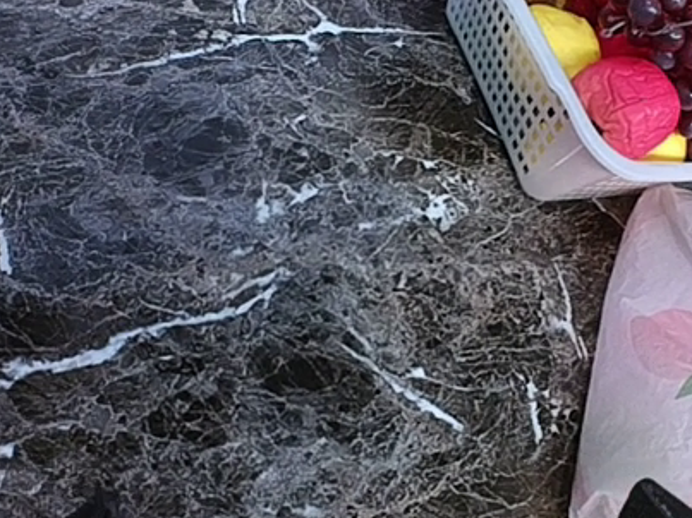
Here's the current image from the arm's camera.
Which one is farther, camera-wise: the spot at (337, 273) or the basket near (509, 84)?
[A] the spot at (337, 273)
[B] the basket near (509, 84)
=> [B] the basket near (509, 84)
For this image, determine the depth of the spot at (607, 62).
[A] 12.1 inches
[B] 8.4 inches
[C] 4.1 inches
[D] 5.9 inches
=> [A] 12.1 inches
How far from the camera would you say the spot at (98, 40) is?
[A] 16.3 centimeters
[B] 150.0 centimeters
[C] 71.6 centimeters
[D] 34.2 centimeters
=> [D] 34.2 centimeters
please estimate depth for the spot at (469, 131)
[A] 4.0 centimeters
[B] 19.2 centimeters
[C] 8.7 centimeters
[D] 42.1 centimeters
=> [D] 42.1 centimeters
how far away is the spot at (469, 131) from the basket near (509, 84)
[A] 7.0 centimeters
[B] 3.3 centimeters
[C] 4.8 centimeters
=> [C] 4.8 centimeters
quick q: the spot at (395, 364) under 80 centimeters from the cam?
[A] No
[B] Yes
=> [B] Yes
